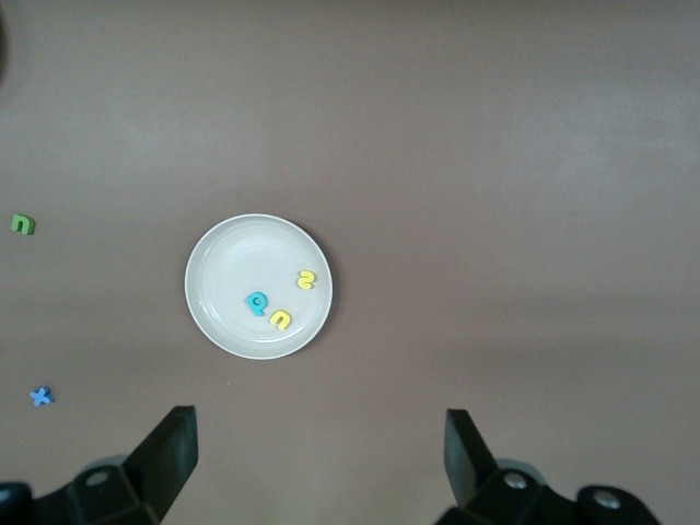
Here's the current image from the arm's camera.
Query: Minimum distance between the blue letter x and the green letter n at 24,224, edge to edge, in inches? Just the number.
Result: 8.8
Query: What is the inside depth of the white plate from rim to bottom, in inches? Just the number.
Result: 0.6
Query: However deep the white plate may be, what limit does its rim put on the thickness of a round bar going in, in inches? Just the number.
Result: 7.3
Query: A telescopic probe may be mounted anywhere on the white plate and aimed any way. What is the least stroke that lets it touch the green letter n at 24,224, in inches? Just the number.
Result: 8.9
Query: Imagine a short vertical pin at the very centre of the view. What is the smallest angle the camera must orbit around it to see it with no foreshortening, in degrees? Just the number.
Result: 81
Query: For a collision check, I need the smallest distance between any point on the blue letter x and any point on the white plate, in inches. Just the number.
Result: 10.1
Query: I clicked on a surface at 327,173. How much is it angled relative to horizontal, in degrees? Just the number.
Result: 0
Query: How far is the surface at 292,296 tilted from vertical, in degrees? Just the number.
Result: 88
